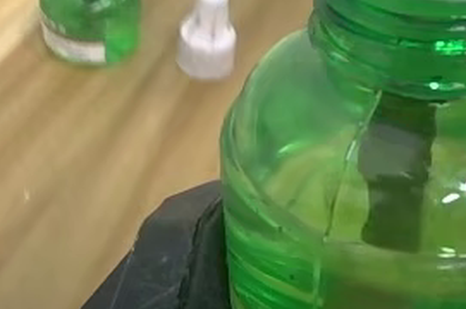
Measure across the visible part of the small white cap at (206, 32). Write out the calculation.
Real size ≈ 2.5 cm
Opposite edges: (179, 32), (234, 32)
Size in pixels = 234 − 179 = 55 px
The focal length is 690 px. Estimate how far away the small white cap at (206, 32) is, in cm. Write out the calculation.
Depth = focal length × real size ÷ size in pixels = 690 × 2.5 ÷ 55 = 31.4 cm
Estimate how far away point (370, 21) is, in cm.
6.6
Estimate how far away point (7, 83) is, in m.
0.29
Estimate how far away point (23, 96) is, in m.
0.29
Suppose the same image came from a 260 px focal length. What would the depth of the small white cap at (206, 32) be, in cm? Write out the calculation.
Depth = focal length × real size ÷ size in pixels = 260 × 2.5 ÷ 55 = 11.8 cm
